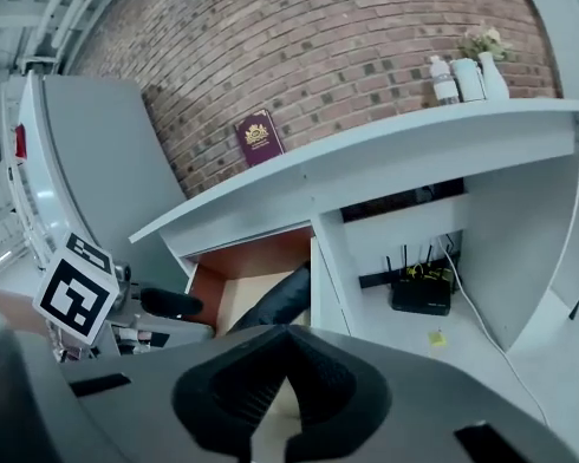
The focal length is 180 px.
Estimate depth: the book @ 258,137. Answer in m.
0.669

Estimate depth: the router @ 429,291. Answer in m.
0.661

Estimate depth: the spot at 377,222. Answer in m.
0.635

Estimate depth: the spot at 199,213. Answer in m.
0.276

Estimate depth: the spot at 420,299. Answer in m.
0.653

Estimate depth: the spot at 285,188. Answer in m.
0.230

